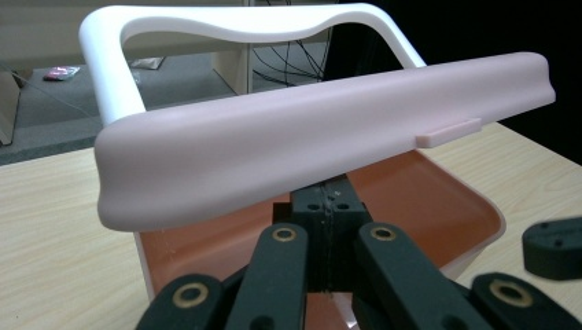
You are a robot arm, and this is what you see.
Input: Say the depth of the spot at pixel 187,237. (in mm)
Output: Approx. 274 millimeters.
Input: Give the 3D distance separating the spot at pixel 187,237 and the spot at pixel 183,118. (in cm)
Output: Approx. 22.6 centimeters.
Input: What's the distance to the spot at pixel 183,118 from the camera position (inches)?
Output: Approx. 2.9 inches.
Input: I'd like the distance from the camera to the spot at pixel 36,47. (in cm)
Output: Approx. 116.5 centimeters.
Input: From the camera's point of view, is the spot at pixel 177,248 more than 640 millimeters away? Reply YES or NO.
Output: NO.
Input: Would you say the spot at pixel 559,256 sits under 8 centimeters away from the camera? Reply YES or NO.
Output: NO.
